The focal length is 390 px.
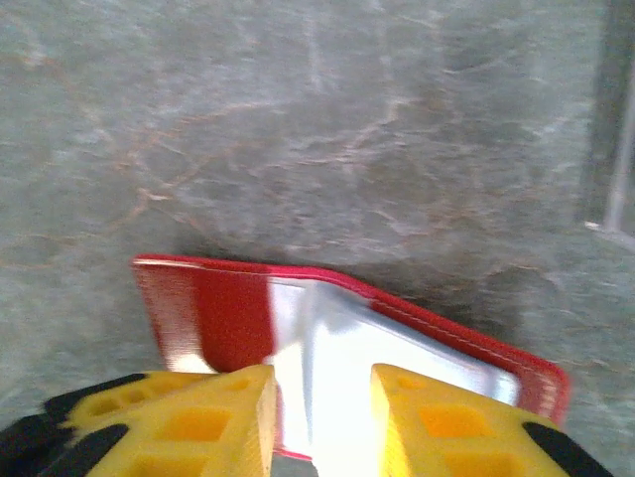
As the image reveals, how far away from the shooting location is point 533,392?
131 millimetres

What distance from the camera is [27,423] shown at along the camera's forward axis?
13.3 centimetres

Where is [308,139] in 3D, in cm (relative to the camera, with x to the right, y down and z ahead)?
(-0.4, -3.1, 12.7)

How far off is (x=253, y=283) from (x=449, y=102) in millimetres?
94

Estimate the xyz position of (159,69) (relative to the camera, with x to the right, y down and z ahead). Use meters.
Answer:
(-0.057, -0.058, 0.135)

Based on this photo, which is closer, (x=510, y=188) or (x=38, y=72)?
(x=510, y=188)

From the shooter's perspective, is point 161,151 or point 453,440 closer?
point 453,440

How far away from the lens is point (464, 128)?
110mm

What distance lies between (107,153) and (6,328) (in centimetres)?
15.8

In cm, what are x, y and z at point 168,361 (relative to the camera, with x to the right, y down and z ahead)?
(-7.5, 6.1, 18.8)

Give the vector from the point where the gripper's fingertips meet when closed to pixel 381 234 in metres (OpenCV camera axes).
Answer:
(0.020, -0.036, 0.037)

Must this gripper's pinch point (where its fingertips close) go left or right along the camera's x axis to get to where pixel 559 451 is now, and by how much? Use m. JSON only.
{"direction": "right", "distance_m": 0.034}

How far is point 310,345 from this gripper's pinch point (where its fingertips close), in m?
0.056

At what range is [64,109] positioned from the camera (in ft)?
0.509

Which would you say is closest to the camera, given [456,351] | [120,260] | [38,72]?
[456,351]

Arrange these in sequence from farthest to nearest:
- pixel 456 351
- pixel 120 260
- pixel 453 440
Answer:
pixel 120 260 > pixel 456 351 > pixel 453 440

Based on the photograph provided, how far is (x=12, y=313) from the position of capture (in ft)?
0.738

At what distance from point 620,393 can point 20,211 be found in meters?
0.260

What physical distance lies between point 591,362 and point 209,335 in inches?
5.58

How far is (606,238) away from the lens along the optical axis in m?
0.108

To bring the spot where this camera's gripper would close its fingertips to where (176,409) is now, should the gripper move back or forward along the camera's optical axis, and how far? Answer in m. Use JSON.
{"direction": "back", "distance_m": 0.023}

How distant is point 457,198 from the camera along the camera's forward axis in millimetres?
118

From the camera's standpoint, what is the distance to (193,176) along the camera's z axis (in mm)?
147

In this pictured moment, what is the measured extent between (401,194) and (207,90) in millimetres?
74

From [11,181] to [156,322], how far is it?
96 mm

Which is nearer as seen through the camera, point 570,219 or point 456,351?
point 570,219

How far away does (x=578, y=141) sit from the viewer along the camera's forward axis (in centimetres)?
10.2
